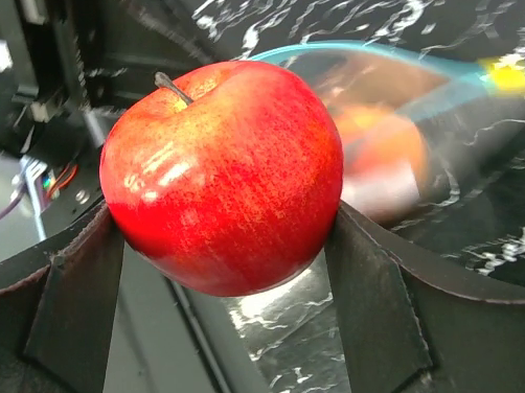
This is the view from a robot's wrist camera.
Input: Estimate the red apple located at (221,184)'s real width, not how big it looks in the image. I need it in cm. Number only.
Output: 7.1
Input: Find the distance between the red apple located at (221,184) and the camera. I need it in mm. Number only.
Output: 105
